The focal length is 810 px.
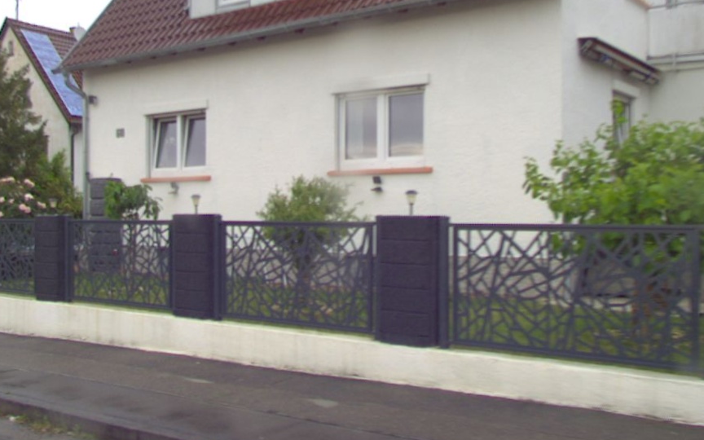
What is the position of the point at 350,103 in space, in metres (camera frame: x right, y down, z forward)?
(-0.05, -1.78, 12.79)

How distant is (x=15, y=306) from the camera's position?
35.0 ft

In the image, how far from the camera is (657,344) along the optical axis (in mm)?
6242

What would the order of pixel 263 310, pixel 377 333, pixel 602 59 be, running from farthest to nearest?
pixel 602 59, pixel 263 310, pixel 377 333

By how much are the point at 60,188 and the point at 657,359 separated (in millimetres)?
29665

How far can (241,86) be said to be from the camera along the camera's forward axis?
541 inches

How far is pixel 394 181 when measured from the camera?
12.0m

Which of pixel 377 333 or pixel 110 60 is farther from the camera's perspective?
pixel 110 60

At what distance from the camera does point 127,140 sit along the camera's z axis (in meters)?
15.5

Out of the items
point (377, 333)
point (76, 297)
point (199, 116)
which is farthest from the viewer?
point (199, 116)

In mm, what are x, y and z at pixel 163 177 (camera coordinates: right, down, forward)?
(-3555, -785, 15008)

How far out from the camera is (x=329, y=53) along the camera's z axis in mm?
12710

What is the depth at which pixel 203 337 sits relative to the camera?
335 inches

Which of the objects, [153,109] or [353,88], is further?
[153,109]

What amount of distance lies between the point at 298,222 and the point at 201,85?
5.68 metres

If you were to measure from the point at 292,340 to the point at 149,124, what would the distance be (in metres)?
8.71

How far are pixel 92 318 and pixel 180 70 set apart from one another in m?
6.26

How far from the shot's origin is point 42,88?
36658 mm

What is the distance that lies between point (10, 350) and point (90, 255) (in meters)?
2.02

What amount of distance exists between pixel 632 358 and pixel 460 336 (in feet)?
4.41

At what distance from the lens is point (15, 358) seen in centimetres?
1060

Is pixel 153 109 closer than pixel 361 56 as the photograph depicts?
No

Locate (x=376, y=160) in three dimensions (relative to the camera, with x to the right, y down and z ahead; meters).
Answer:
(0.35, -0.88, 12.34)
